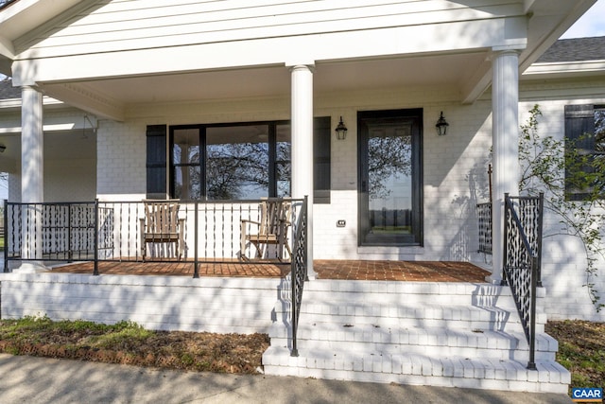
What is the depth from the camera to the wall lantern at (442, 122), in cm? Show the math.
Edges: (443, 112), (437, 133)
Physical span parallel to the image plane ≈ 31.4 cm
Apparent span = √((443 - 437)² + (133 - 112)²) = 22 px
Focal length ≈ 390 px
Depth = focal length × physical span / apparent span = 390 × 31.4 / 22 = 556.6 cm
